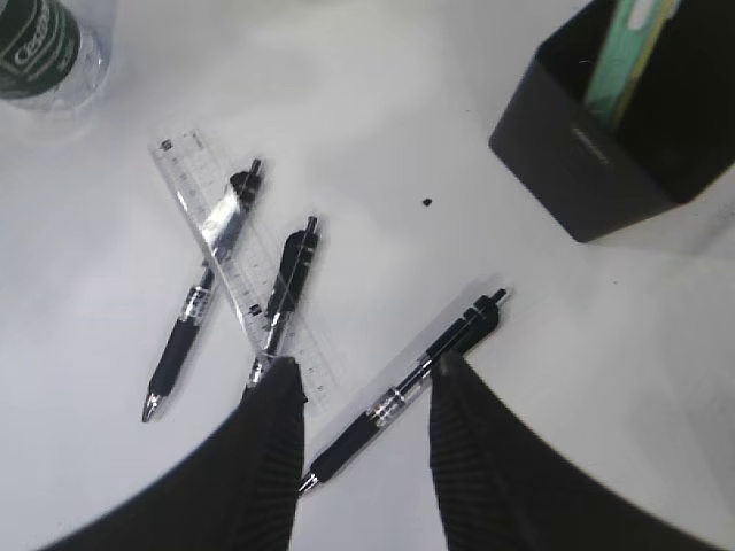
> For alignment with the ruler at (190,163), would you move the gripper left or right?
left
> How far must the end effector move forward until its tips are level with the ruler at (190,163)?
roughly 20.4cm
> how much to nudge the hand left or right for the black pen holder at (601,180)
right by 9.5cm
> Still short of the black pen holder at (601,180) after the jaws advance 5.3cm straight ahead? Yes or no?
yes
